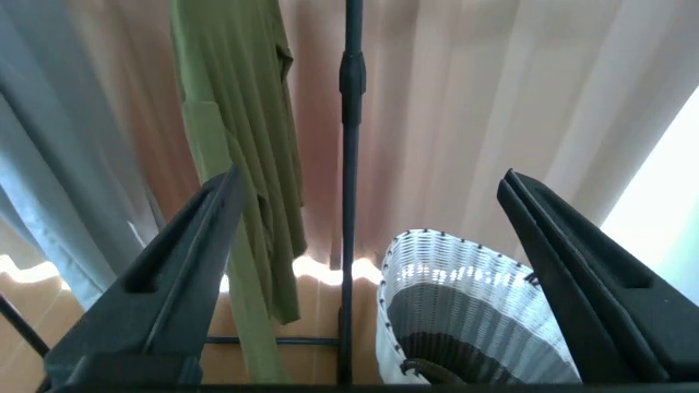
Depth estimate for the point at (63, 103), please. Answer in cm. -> Roughly 45.2 centimeters.
